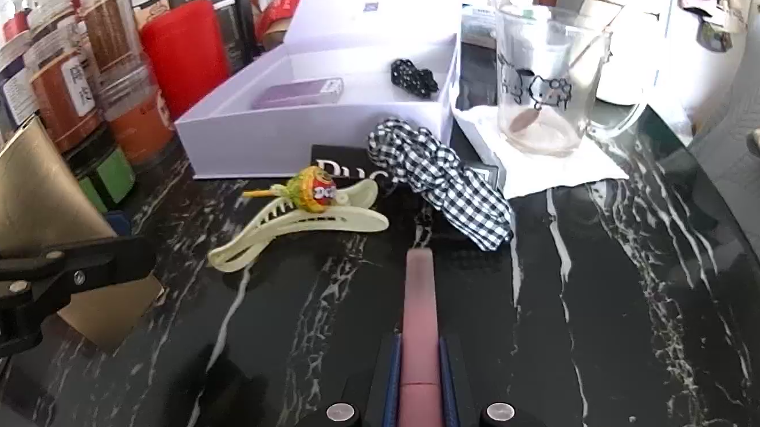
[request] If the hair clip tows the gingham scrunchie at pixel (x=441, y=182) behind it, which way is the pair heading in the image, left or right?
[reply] left
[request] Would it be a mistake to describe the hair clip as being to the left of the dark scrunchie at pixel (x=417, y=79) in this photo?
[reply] no
